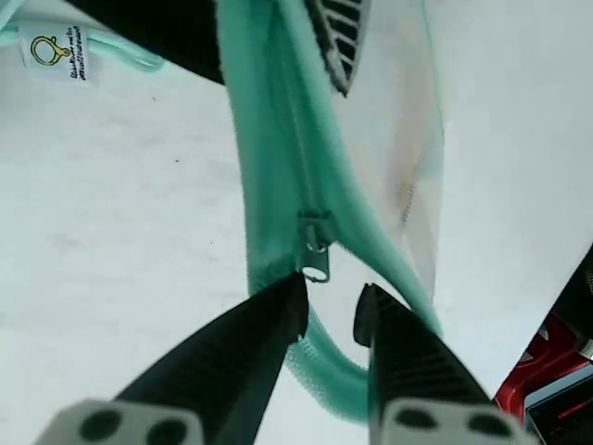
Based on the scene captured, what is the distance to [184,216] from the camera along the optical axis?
0.240m

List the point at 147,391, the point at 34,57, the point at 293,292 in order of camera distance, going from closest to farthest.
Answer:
the point at 147,391 → the point at 293,292 → the point at 34,57

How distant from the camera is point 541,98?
0.790 feet

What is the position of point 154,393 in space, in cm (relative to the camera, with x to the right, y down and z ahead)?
(-3.0, 3.4, 8.5)

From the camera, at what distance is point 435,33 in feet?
0.705

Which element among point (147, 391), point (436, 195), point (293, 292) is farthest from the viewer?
point (436, 195)

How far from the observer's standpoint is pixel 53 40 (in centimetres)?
18.9

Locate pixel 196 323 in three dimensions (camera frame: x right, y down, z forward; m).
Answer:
(-0.072, 0.066, 0.277)

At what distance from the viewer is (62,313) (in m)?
0.258

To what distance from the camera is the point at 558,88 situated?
240 mm

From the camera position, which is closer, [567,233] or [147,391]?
[147,391]

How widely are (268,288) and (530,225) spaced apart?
0.223 m

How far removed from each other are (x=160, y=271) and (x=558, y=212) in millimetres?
260

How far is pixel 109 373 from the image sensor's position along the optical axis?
28.5 centimetres

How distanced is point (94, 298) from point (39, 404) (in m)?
0.098

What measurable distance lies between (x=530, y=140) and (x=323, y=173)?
0.180m

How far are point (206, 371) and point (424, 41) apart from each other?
7.68 inches

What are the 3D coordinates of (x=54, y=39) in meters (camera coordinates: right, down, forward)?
(-0.113, -0.083, 0.189)

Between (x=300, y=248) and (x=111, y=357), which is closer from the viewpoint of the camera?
(x=300, y=248)

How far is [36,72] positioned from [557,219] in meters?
0.315

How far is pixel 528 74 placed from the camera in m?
0.233

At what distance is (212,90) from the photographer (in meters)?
0.212

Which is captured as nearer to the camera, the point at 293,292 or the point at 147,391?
the point at 147,391
